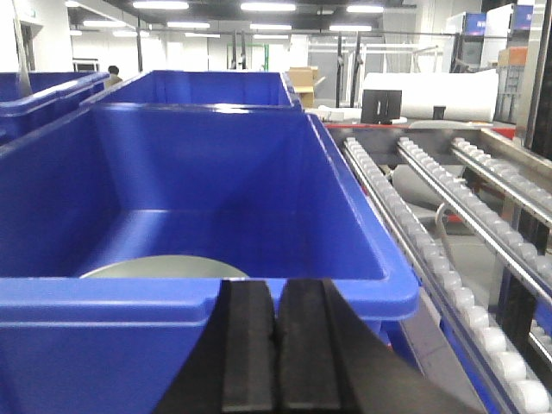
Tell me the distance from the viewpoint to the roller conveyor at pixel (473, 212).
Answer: The z-distance from the camera to the roller conveyor at pixel (473, 212) is 0.770 m.
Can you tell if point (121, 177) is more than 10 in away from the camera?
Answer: yep
